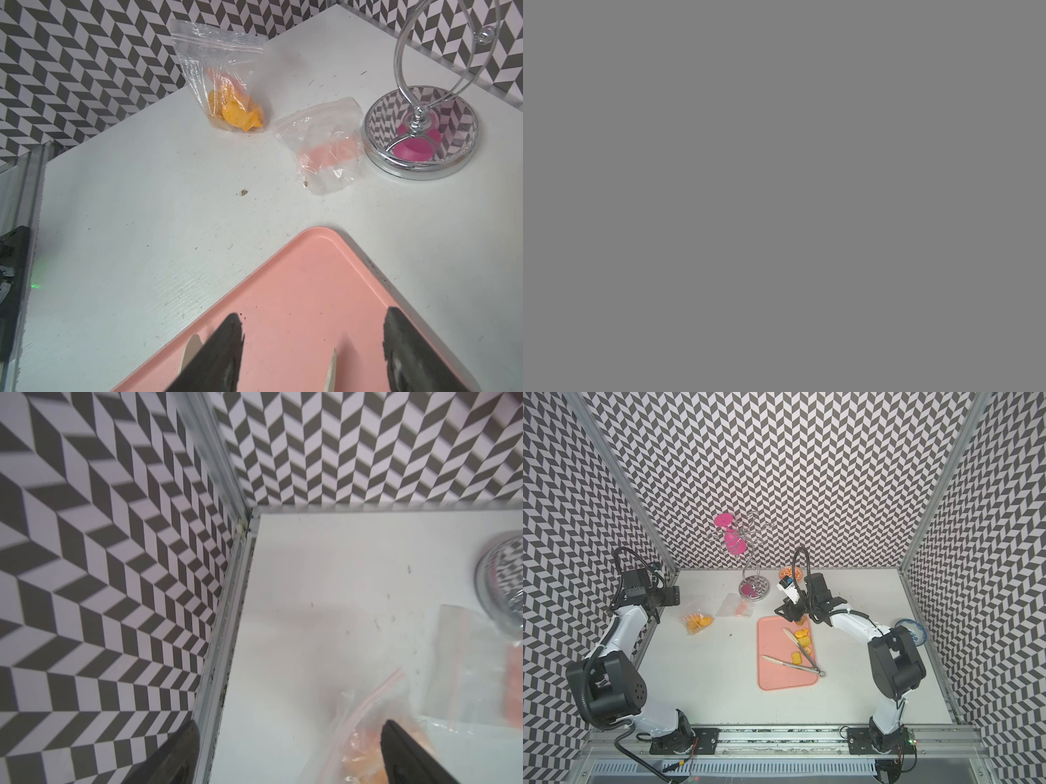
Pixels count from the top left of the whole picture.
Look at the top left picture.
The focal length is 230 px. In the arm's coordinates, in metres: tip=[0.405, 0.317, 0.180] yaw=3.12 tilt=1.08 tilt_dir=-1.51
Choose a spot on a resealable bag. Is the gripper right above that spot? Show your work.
Resealable bag: pixel (214, 54)
Where the gripper would land: (325, 349)
Gap right in the picture: about -0.150 m
Gap up in the picture: about 0.368 m
Picture right, in the arm's axes = (cos(yaw), sin(yaw)) = (cos(3.12), sin(3.12)) = (-1.000, 0.022)
Picture up, in the arm's axes = (-sin(yaw), cos(yaw)) = (-0.022, -1.000)
Move = gap right * picture right + gap up * picture up = -0.150 * (-1.000, 0.022) + 0.368 * (-0.022, -1.000) = (0.142, -0.371) m
Target = tip + move = (0.405, 0.317) + (0.142, -0.371) = (0.547, -0.054) m
Distance to move = sqrt(0.142^2 + (-0.371)^2) = 0.397 m
Lined up (within 0.02 m)? 0.397 >= 0.02, so no
